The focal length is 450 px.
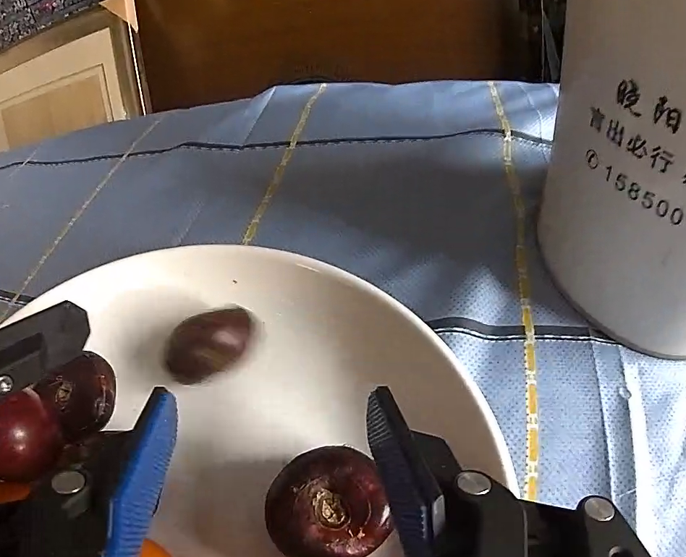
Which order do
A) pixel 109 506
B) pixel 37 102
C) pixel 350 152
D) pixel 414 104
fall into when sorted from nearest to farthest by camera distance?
pixel 109 506
pixel 350 152
pixel 414 104
pixel 37 102

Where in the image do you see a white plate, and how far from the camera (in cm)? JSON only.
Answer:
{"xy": [344, 311], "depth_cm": 17.8}

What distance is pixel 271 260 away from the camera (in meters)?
0.193

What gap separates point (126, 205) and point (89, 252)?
0.051 metres

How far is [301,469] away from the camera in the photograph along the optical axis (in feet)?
0.437

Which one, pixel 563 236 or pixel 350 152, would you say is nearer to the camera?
pixel 563 236

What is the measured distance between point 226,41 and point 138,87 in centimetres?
23.1

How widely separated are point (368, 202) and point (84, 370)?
0.183 meters

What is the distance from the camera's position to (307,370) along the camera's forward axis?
18.1cm

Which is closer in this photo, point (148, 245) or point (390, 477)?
point (390, 477)

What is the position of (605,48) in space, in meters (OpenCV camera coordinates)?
(0.102, -0.084, 0.129)

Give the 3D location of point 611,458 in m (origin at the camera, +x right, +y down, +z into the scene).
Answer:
(0.111, 0.070, 0.146)

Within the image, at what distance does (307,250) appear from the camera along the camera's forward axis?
245mm

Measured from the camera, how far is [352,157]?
30.2 cm

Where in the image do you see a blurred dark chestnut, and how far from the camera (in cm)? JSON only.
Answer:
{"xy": [210, 344], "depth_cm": 17.1}

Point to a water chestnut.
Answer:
(325, 503)

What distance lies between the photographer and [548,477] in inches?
5.79

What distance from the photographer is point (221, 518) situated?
14.3 centimetres

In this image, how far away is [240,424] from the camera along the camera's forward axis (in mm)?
169

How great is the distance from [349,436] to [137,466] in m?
0.099
